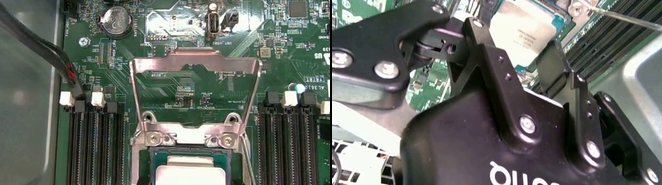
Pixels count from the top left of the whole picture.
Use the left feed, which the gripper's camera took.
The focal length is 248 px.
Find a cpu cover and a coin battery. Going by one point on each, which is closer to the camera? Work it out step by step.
Cpu cover: at (195, 58), depth ≈ 11.0 cm
Coin battery: at (117, 20), depth ≈ 16.9 cm
Depths: 11.0 < 16.9
Closer: cpu cover
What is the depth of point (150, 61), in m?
0.115
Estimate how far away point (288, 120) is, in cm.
15.1
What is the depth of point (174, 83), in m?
0.166
